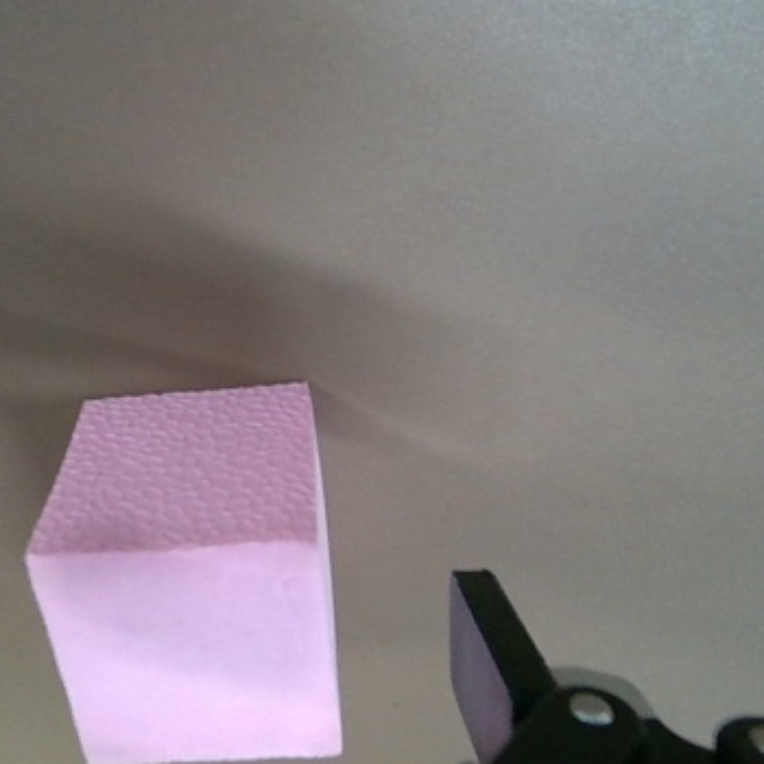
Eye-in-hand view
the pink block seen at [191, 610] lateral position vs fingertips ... Left: 0.003 m
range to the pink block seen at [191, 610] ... 0.165 m
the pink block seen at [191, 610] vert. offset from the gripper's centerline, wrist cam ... Down: 0.006 m
